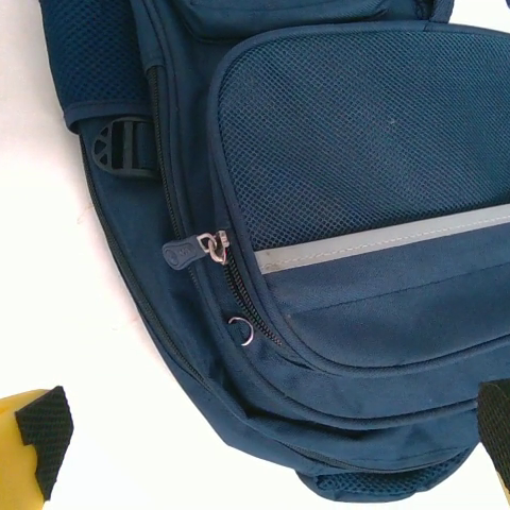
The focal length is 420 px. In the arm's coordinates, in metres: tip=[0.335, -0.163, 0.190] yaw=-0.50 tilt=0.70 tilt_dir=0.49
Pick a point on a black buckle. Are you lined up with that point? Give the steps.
Black buckle: pixel (122, 149)
Where the gripper would land if lowered vertically: (159, 349)
Error right in the image ≈ -0.024 m
Error up in the image ≈ 0.107 m
Image right, in the arm's axes = (cos(yaw), sin(yaw)) = (cos(-0.50), sin(-0.50)) = (0.878, -0.479)
Image up, in the arm's axes = (-sin(yaw), cos(yaw)) = (0.479, 0.878)
Move = error right × image right + error up × image up = -0.024 × (0.878, -0.479) + 0.107 × (0.479, 0.878) = (0.030, 0.105) m
Target = tip + move = (0.335, -0.163) + (0.030, 0.105) = (0.365, -0.058) m
Length of the move = √(0.030² + 0.105²) = 0.109 m
Lined up (within 0.02 m)? 0.109 ≥ 0.02, so no
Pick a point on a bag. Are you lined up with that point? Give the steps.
Bag: pixel (349, 191)
Where the gripper would land if lowered vertically: (159, 349)
Error right in the image ≈ 0.067 m
Error up in the image ≈ 0.073 m
Image right, in the arm's axes = (cos(yaw), sin(yaw)) = (cos(-0.50), sin(-0.50)) = (0.878, -0.479)
Image up, in the arm's axes = (-sin(yaw), cos(yaw)) = (0.479, 0.878)
Move = error right × image right + error up × image up = 0.067 × (0.878, -0.479) + 0.073 × (0.479, 0.878) = (0.094, 0.032) m
Target = tip + move = (0.335, -0.163) + (0.094, 0.032) = (0.429, -0.131) m
Length of the move = √(0.094² + 0.032²) = 0.099 m
Lined up (within 0.02 m)? 0.099 ≥ 0.02, so no
